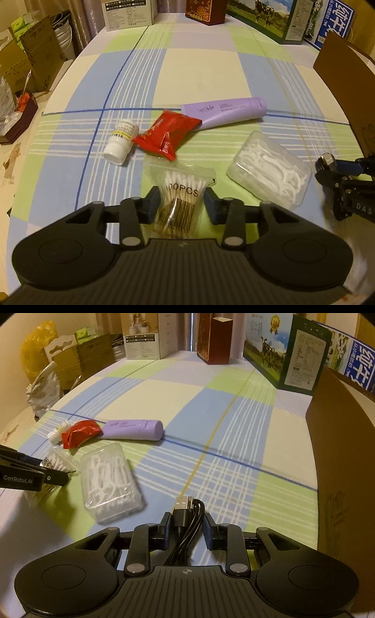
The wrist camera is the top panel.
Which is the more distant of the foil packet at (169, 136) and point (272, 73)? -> Probably point (272, 73).
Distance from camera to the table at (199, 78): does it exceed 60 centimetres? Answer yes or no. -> No.
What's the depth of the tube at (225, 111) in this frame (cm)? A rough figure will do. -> Roughly 21 centimetres from the viewpoint.
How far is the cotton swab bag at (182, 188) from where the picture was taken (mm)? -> It's roughly 143 millimetres from the lens.
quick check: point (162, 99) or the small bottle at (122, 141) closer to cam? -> The small bottle at (122, 141), it seems.
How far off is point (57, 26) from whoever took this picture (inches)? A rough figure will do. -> I'd say 27 inches.
